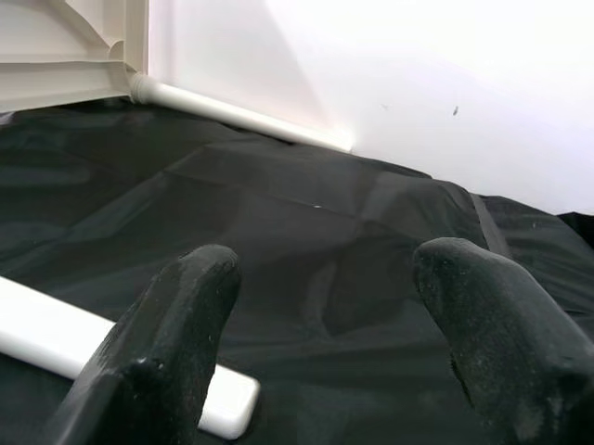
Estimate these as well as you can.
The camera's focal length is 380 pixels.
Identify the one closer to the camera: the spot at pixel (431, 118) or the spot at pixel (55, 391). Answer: the spot at pixel (55, 391)
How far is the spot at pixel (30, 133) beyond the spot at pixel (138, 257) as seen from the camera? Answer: 6.1 inches
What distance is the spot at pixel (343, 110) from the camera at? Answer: 23.9 inches
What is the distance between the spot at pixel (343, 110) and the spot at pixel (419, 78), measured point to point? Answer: 4.8 inches
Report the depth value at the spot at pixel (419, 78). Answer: 22.0 inches
